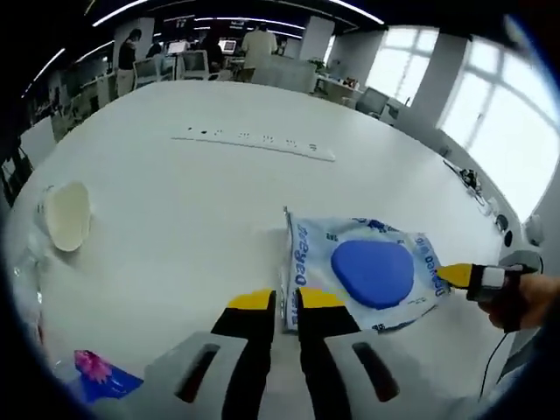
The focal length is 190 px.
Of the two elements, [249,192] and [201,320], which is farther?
[249,192]

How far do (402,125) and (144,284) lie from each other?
1.570 metres

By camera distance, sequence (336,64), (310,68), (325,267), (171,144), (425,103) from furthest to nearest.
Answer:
(336,64) → (425,103) → (310,68) → (171,144) → (325,267)

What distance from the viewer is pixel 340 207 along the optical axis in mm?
227

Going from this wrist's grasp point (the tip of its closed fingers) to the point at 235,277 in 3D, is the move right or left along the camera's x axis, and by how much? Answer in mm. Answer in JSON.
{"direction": "left", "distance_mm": 38}

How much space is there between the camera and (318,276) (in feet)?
0.469

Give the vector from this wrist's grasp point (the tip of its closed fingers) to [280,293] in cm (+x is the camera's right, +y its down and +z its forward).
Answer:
(-0.2, 1.8, 1.2)

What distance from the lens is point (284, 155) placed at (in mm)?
282

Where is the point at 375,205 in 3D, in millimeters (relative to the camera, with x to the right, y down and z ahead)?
(133, -4, 252)

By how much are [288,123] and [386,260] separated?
338 mm

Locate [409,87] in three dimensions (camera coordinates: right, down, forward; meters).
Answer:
(2.073, -2.008, 2.080)

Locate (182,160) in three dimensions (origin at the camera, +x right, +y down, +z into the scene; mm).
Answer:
(-141, -64, 217)

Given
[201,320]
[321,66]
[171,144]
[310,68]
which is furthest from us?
[321,66]

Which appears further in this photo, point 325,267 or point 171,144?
point 171,144

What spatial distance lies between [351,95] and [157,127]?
3.276m

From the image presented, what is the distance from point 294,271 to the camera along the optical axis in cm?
13.4

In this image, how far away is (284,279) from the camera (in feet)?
0.439

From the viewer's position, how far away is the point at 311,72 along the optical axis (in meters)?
1.099

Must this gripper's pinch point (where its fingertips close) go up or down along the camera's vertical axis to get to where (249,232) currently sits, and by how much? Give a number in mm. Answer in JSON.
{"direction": "up", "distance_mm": 28}

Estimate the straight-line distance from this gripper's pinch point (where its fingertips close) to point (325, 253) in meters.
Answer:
0.053

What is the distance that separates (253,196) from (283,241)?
0.063 meters

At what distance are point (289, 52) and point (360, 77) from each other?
2216mm

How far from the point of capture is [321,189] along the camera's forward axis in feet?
0.796

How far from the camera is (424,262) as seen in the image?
6.94 inches

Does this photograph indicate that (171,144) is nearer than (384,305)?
No

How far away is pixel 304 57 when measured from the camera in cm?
395.2

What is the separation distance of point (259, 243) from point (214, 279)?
5.2 centimetres
